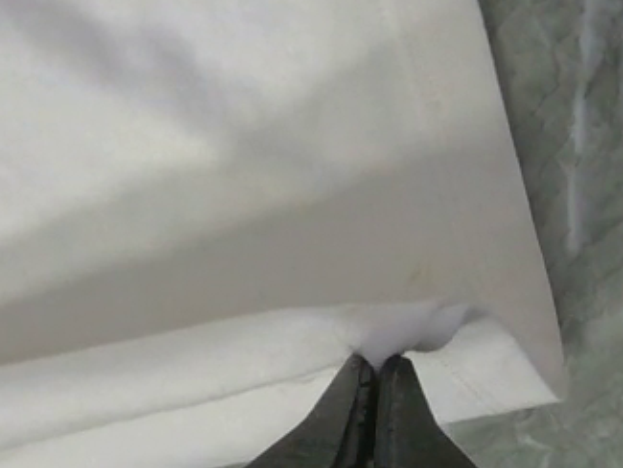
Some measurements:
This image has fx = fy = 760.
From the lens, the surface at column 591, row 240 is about 19.3 centimeters away.
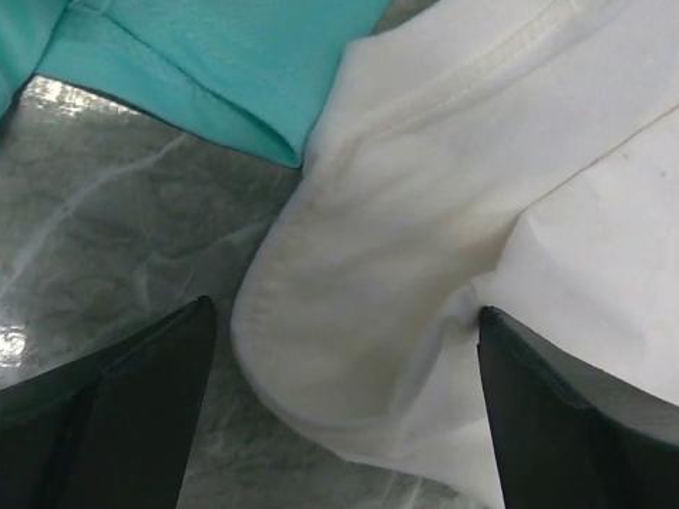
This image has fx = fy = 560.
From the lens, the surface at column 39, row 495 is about 7.4 centimeters away.
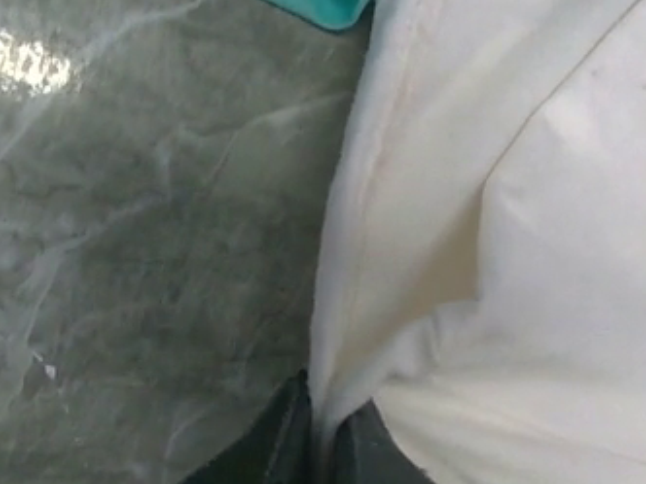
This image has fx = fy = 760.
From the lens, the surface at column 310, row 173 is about 18.2 centimeters away.
